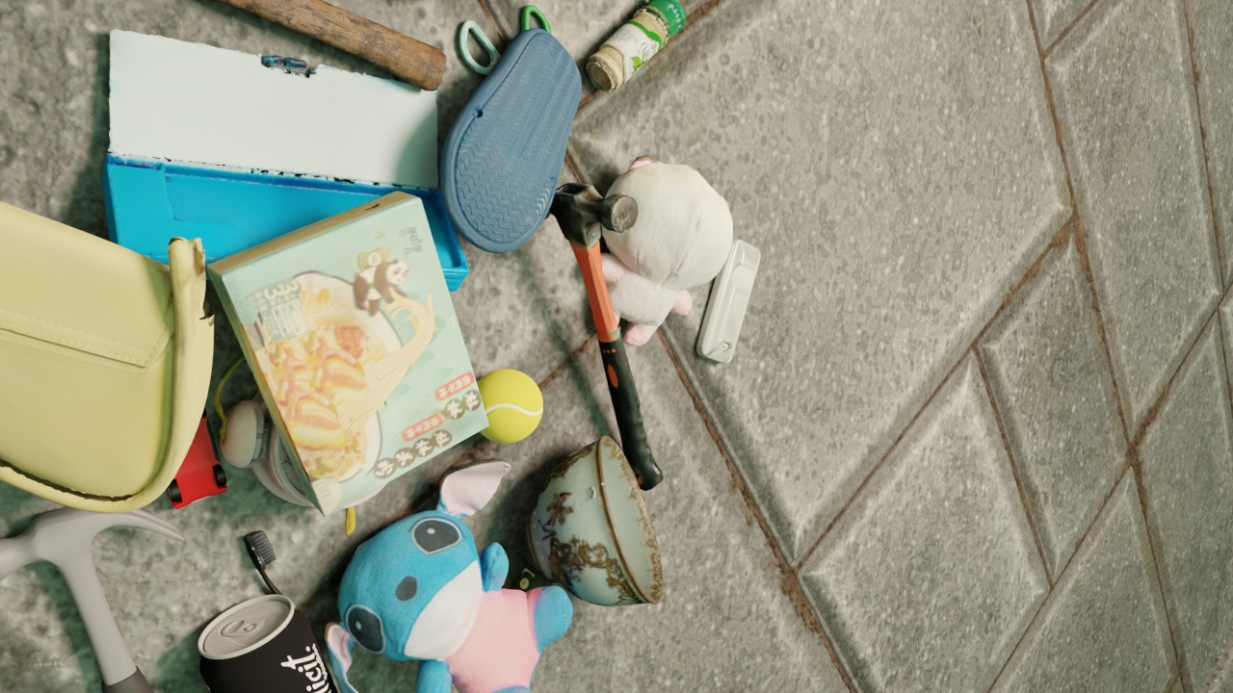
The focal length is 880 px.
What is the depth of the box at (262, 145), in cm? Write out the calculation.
Edges: (102, 193), (453, 228)
True size parallel to the image plane ≈ 26.0 cm
Size in the image = sqrt((453 - 102)^2 + (228 - 193)^2) = 353 px
Distance = focal length * true size / size in the image = 880 * 26.0 / 353 = 64.8 cm
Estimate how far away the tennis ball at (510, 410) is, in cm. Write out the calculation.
Edges: (509, 368), (509, 443)
True size parallel to the image plane ≈ 6.6 cm
Size in the image = 443 - 368 = 75 px
Distance = focal length * true size / size in the image = 880 * 6.6 / 75 = 77.4 cm
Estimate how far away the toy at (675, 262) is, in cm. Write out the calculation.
Edges: (643, 155), (643, 345)
True size parallel to the image plane ≈ 18.2 cm
Size in the image = 345 - 155 = 190 px
Distance = focal length * true size / size in the image = 880 * 18.2 / 190 = 84.3 cm
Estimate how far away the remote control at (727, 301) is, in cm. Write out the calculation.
Edges: (745, 241), (711, 361)
True size parallel to the image plane ≈ 13.5 cm
Size in the image = sqrt((745 - 711)^2 + (361 - 241)^2) = 125 px
Distance = focal length * true size / size in the image = 880 * 13.5 / 125 = 95.0 cm
